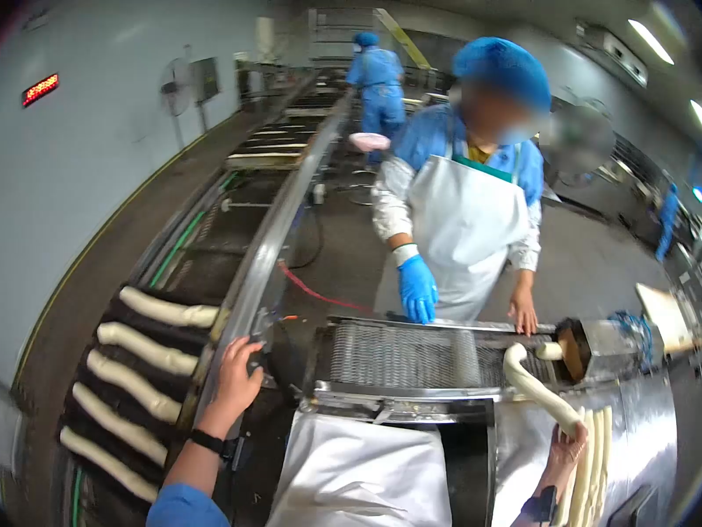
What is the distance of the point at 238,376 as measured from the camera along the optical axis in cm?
40.8

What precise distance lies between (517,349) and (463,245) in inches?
12.42

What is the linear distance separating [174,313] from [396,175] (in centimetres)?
65.8

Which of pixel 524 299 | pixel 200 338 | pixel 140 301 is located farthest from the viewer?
pixel 524 299

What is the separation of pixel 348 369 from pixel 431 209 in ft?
1.429

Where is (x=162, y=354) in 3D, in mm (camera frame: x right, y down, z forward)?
(-405, 192, 452)

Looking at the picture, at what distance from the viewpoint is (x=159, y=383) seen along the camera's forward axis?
1.331 ft

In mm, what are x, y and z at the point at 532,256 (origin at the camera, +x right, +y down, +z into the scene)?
(566, -28, 706)

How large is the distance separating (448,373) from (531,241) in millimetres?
486

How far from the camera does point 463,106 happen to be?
1.721 ft

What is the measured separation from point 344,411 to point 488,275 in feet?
1.896

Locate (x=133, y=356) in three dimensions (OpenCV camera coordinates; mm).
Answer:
(-479, 201, 424)

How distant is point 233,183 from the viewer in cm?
116.4

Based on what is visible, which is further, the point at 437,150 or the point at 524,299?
the point at 524,299

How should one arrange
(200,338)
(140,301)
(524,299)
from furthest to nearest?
(524,299) → (140,301) → (200,338)

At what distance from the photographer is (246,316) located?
0.617 meters

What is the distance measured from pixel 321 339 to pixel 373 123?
6.909 ft

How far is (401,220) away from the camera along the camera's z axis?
669 mm

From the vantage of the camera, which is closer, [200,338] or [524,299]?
[200,338]

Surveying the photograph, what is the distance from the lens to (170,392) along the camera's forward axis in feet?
1.321

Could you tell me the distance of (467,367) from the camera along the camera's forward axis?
592 millimetres

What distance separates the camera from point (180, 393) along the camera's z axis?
405 millimetres
